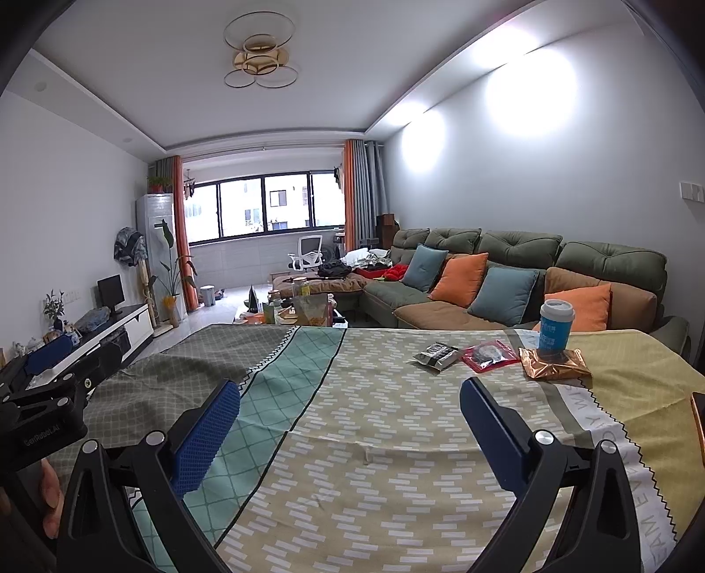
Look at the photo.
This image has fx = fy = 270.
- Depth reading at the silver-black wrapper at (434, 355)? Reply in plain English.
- 349 mm, roughly.
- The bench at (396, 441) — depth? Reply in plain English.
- Maybe 216 mm.
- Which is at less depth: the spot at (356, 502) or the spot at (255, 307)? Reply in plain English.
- That would be the spot at (356, 502).
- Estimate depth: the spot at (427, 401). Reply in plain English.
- Close to 271 mm.
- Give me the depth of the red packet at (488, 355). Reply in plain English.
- Maybe 345 mm.
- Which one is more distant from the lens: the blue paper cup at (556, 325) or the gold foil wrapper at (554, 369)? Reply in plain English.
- The blue paper cup.
